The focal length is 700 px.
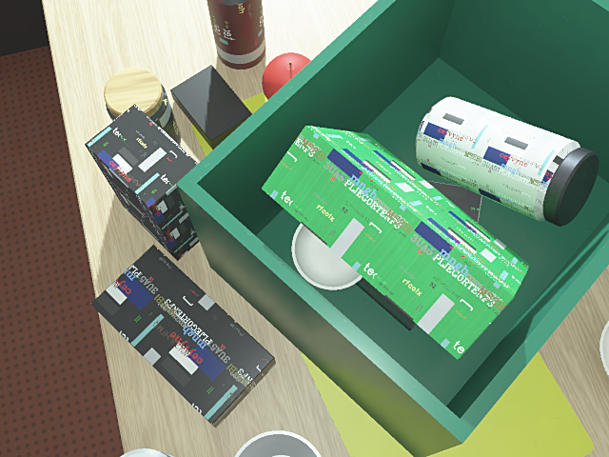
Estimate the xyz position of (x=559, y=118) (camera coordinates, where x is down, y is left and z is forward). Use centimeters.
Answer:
(-12.5, -29.0, 79.2)

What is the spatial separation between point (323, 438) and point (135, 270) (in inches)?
10.33

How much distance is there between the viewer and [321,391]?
0.728 metres

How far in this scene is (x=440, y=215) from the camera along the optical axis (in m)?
0.563

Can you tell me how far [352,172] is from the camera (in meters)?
0.520

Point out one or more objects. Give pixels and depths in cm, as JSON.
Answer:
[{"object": "jar", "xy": [506, 160], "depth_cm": 60.6}]

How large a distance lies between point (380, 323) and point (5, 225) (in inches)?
53.37

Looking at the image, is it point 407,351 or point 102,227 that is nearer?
point 407,351

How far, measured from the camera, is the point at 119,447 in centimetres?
159.9

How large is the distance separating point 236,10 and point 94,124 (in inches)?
8.97

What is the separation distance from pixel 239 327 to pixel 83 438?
106.4cm

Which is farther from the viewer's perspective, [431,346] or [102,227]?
[102,227]

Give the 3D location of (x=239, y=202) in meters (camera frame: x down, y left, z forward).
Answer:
(-0.025, 0.063, 0.678)

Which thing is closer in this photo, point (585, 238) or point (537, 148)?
point (537, 148)

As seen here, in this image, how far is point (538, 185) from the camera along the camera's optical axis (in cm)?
58.9

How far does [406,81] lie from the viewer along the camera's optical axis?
83.9 centimetres

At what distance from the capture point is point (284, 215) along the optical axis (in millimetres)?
798

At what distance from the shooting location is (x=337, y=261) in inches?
27.43
